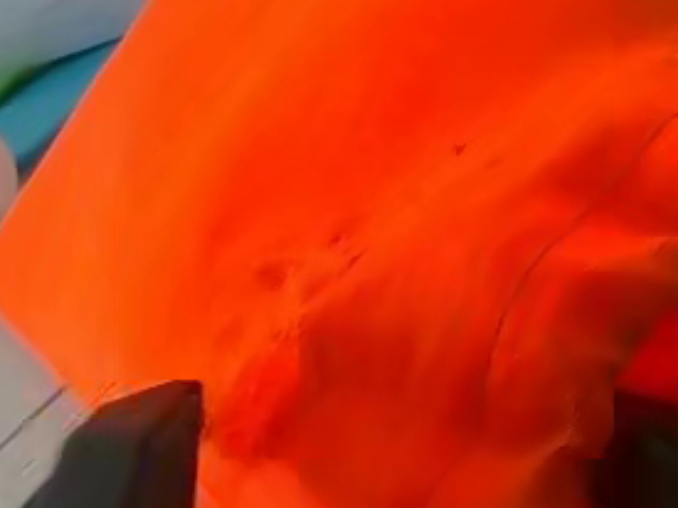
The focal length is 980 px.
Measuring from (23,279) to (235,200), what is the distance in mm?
97

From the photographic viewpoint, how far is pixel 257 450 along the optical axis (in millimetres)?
104

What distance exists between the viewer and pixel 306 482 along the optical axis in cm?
9.7

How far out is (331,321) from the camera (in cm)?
10.0

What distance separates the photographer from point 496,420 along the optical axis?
0.083 m

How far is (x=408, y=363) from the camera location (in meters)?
0.090

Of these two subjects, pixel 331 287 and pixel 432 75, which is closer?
pixel 331 287

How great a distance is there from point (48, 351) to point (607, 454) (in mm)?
140

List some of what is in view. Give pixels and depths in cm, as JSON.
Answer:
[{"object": "orange pouch", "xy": [546, 218], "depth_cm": 9.2}]

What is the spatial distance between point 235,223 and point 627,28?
0.186 ft

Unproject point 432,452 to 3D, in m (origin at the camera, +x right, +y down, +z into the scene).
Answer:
(0.008, 0.018, 0.087)

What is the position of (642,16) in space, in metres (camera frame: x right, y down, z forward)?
(0.035, -0.027, 0.117)

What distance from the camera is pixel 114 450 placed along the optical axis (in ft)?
0.284

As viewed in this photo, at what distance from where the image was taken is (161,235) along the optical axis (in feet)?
0.510

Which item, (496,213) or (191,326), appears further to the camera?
(191,326)

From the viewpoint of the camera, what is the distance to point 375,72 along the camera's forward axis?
0.137 m

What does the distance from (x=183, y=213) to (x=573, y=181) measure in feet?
0.238

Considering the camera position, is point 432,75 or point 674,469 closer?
point 674,469
